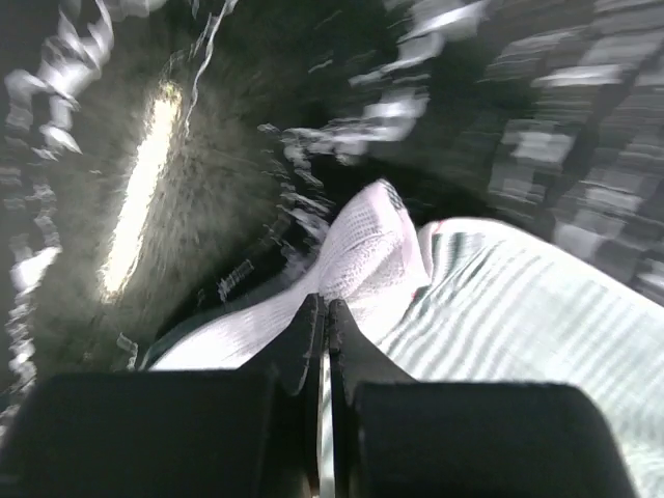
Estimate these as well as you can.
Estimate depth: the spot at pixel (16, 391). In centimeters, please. 22.7 cm
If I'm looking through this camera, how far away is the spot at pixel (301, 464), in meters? 0.062 m
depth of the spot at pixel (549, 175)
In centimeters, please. 22.4 cm
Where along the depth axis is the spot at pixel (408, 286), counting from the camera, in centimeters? 16.8 cm
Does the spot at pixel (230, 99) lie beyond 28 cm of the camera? No
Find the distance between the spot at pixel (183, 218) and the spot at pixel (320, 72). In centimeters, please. 9.6 cm
